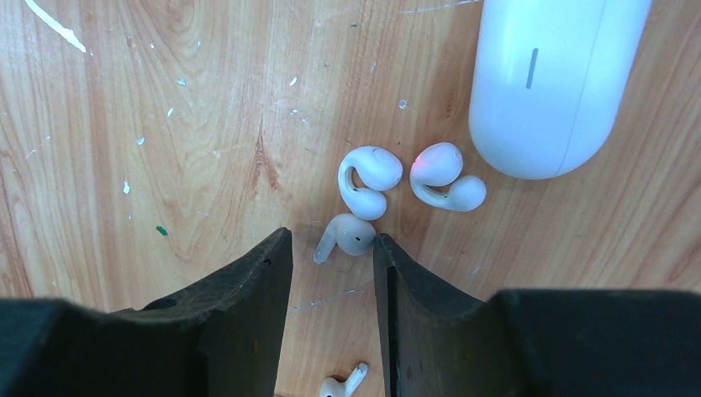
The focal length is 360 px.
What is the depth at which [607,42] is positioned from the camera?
8.9 centimetres

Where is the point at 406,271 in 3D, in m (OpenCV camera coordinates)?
(0.016, 0.020, 0.101)

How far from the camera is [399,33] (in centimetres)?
11.8

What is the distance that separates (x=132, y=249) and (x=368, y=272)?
0.120 metres

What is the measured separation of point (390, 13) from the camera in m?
0.116

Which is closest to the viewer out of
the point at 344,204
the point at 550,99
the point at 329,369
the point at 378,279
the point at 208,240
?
the point at 550,99

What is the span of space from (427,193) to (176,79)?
0.348 feet

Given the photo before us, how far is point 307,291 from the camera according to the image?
170 millimetres

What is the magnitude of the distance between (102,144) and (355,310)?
0.136 metres

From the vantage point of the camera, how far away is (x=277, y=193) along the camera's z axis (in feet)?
0.496

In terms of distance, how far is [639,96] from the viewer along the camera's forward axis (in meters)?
0.114

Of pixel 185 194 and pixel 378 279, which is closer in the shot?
pixel 378 279

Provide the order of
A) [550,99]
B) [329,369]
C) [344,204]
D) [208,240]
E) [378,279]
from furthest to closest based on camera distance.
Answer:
[329,369] > [208,240] > [344,204] > [378,279] > [550,99]

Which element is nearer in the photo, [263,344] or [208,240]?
[263,344]

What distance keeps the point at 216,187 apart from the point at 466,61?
110 millimetres

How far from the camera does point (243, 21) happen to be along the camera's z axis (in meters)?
0.125

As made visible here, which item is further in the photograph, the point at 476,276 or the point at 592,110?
the point at 476,276

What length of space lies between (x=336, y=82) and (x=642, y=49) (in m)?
0.095

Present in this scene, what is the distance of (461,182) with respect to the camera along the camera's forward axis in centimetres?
12.7

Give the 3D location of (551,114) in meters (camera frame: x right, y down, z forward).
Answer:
(0.055, -0.023, 0.098)

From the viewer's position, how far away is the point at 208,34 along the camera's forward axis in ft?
0.423

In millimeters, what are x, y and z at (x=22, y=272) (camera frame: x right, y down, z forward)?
(-188, 43, 202)
